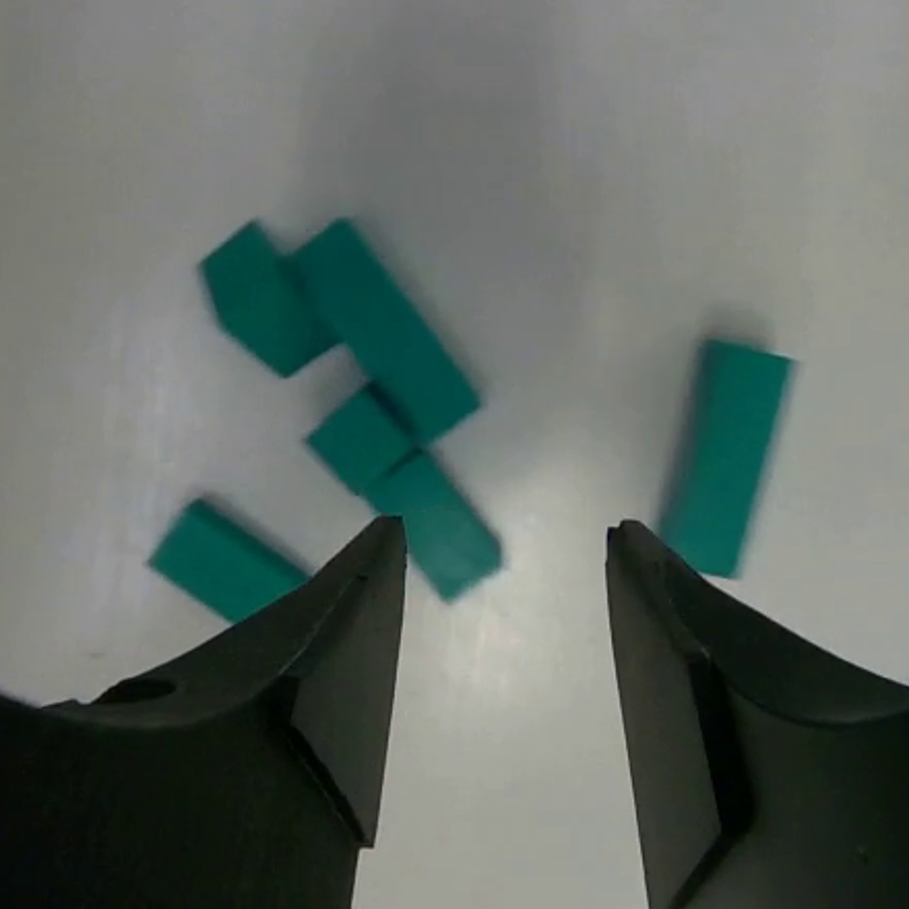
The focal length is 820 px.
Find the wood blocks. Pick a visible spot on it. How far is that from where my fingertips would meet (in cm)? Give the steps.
Where the fingertips would meet: pixel (503, 541), depth ≈ 14.9 cm
Wood blocks: pixel (383, 333), depth ≈ 26.0 cm
Forward = object depth − fingertip depth = 26.0 − 14.9 = 11.1 cm
Right of the fingertips ≈ -4.1 cm
Down from the fingertips ≈ -5.0 cm
Straight-line distance = √(forward² + right² + down²) = √(11.1² + (-4.1)² + (-5.0)²) = 12.8 cm
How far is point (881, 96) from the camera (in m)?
0.264
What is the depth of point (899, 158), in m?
0.268
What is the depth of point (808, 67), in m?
0.262
